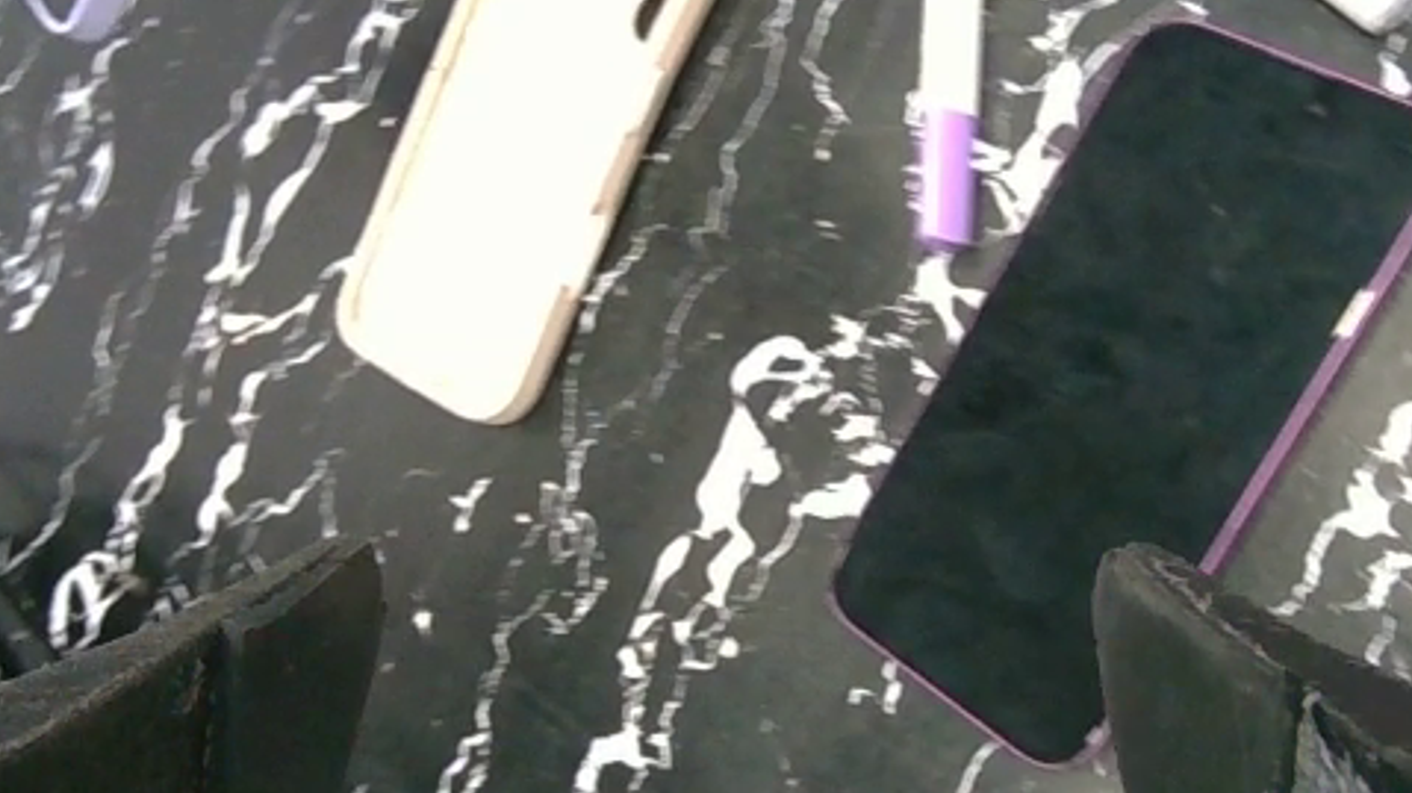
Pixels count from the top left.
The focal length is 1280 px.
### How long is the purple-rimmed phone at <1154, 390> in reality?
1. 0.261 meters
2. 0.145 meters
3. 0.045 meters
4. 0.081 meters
2

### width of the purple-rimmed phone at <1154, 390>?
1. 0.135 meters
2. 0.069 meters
2

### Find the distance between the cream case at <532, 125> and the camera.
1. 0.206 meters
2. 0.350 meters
2

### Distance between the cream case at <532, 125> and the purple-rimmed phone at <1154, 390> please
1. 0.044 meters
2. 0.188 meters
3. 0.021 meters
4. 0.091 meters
2

